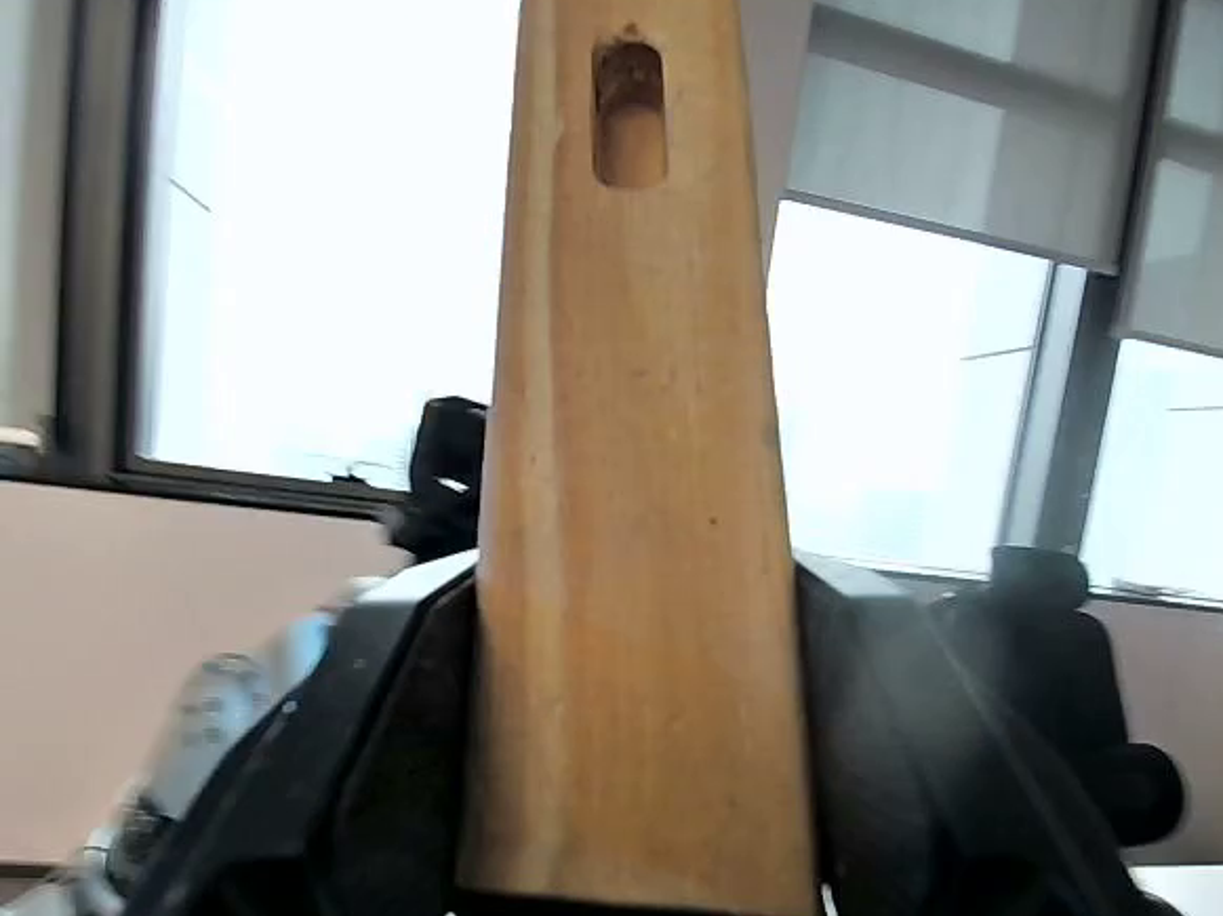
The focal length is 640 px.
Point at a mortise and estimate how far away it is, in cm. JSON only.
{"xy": [628, 68], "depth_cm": 10.6}
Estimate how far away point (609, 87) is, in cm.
10.5
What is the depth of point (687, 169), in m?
0.097
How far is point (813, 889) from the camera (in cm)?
7.0
